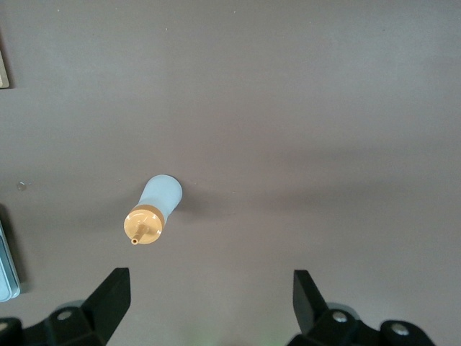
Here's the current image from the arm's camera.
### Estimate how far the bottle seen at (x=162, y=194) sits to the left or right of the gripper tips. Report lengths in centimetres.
left: 10.1 centimetres

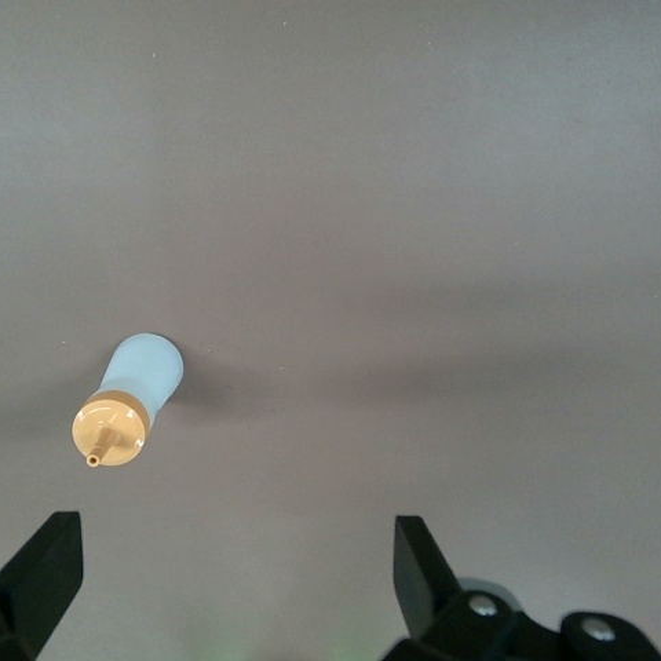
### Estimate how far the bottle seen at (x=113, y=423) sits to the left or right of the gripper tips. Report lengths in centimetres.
left: 10.5 centimetres

